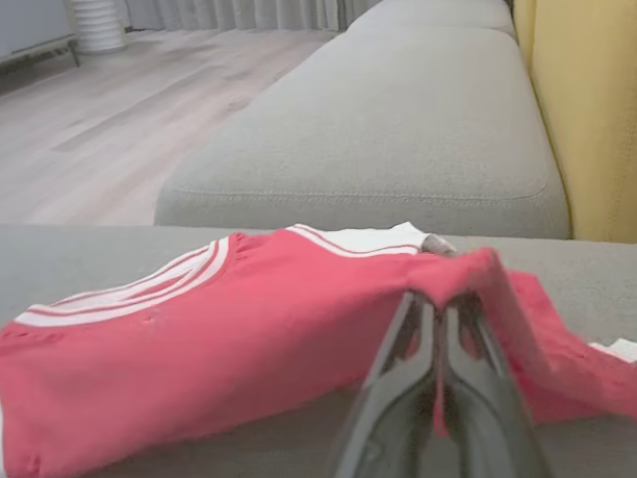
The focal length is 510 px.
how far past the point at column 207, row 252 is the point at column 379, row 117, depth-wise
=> 32.8 cm
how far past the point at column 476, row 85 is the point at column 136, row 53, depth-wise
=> 245.2 cm
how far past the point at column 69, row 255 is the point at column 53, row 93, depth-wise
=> 216.6 cm
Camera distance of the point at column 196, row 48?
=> 341.0 cm
